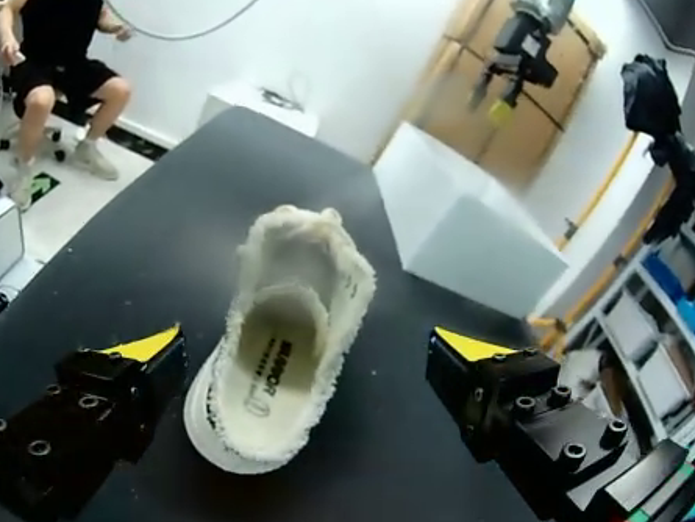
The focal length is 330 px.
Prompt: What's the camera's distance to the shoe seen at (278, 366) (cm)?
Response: About 22.1 centimeters from the camera.

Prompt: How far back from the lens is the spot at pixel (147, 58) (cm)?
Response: The depth is 124.0 centimeters.

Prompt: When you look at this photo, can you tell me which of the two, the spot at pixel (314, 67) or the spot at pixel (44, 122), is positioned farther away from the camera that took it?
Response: The spot at pixel (314, 67) is more distant.

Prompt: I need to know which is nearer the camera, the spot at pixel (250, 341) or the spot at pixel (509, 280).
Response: It's the spot at pixel (250, 341).

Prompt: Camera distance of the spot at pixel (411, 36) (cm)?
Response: I'd say 126.4 centimeters.

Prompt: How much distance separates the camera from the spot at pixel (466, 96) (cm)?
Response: I'd say 130.4 centimeters.

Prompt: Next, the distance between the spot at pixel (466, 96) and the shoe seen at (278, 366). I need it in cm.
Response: Looks like 148.0 centimeters.

